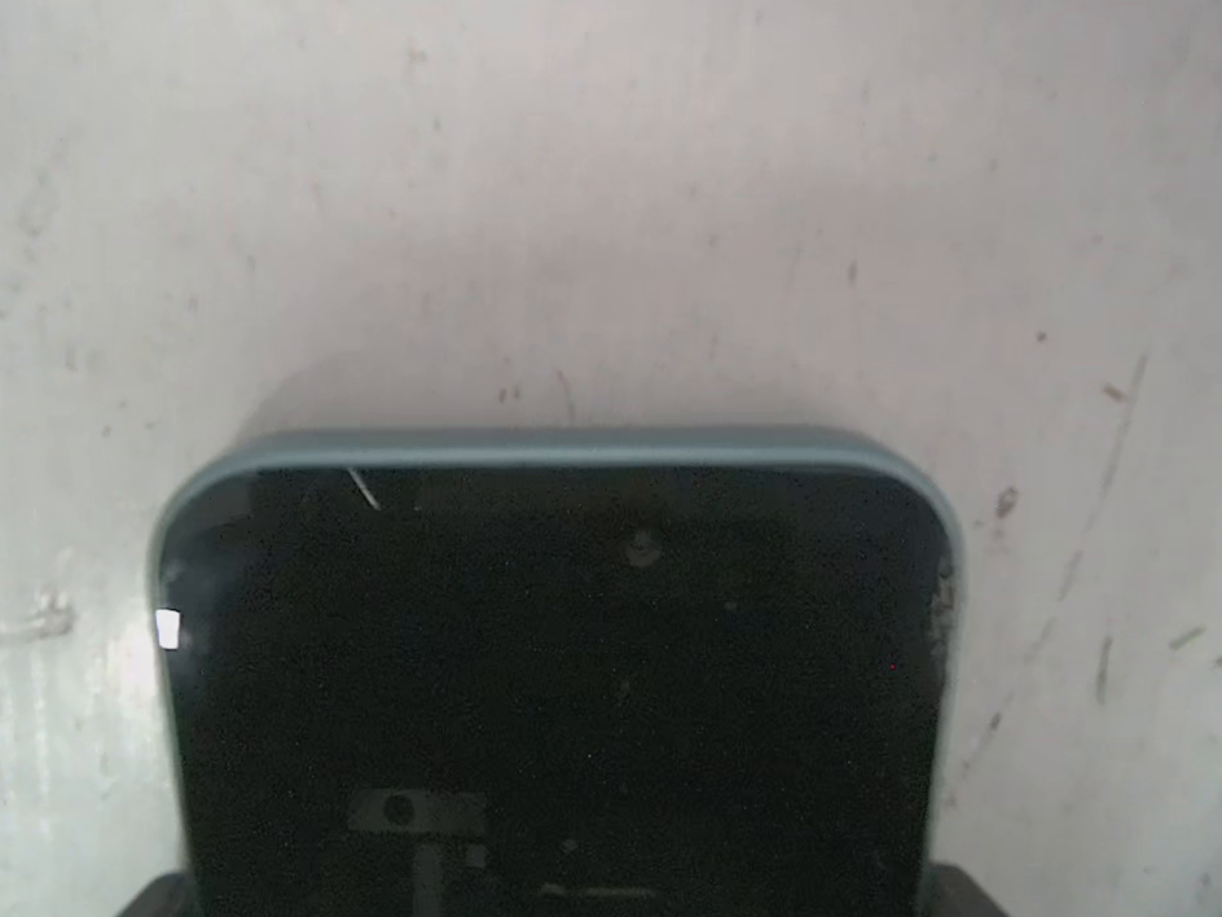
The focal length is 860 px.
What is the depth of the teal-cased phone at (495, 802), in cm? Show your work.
Real size ≈ 7.1 cm
Edge pixels: (179, 802), (931, 802)
Size in pixels = 931 − 179 = 752 px
Depth = focal length × real size / size in pixels = 860 × 7.1 / 752 = 8.1 cm
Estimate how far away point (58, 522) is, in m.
0.086
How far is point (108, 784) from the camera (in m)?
0.093
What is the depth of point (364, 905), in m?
0.087
